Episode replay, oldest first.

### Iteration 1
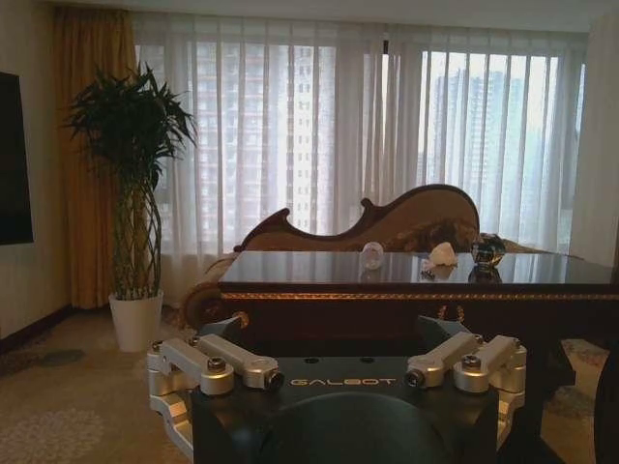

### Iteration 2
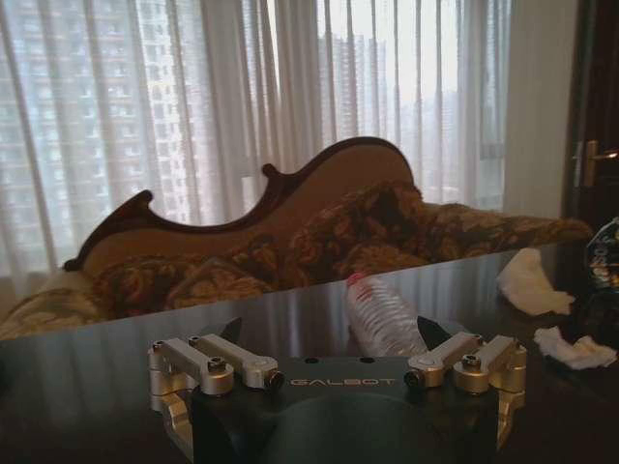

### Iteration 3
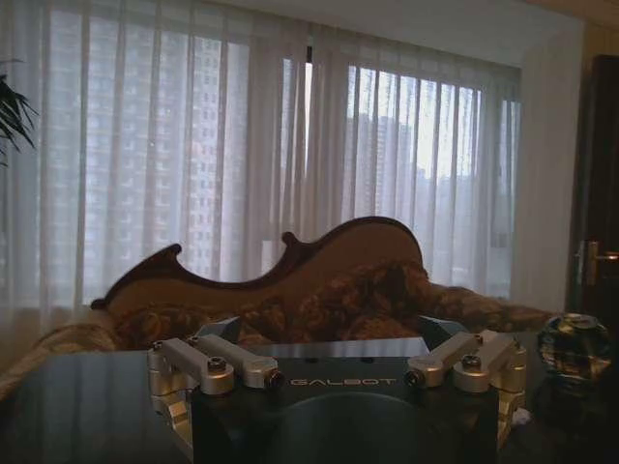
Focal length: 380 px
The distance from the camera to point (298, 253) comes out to 2.01 m.
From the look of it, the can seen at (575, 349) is 0.58 m from the camera.
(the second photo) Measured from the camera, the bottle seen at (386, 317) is 0.34 m away.
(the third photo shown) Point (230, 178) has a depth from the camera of 2.48 m.
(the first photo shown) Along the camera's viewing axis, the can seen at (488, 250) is 1.16 m out.
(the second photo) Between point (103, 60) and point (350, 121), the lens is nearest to point (103, 60).
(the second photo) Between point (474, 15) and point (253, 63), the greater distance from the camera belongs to point (474, 15).
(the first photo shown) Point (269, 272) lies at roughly 1.04 m from the camera.
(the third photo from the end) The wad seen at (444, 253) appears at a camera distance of 1.21 m.
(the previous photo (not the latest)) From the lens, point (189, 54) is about 2.15 m away.
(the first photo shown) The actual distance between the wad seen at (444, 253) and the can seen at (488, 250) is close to 0.13 m.
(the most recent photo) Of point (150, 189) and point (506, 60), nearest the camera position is point (150, 189).
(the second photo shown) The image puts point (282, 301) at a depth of 0.53 m.
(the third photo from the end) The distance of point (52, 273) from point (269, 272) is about 2.60 m.
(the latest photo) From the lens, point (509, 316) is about 1.48 m away.
